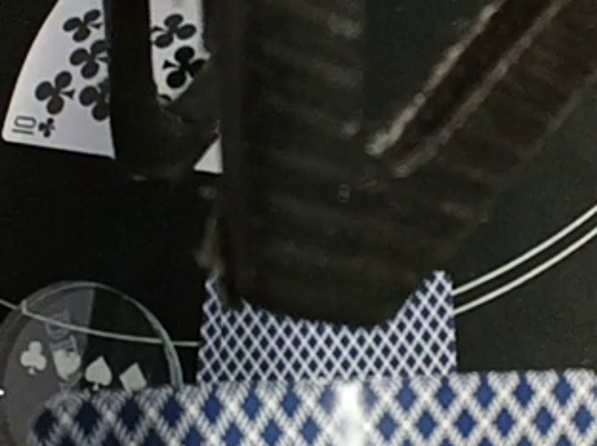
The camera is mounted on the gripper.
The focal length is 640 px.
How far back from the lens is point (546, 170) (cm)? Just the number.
17.3

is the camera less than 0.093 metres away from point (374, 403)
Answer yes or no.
Yes

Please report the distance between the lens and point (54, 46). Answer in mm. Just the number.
204

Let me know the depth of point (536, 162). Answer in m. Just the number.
0.174

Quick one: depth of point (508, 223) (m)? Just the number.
0.170

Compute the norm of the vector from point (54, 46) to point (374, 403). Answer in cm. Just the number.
18.8

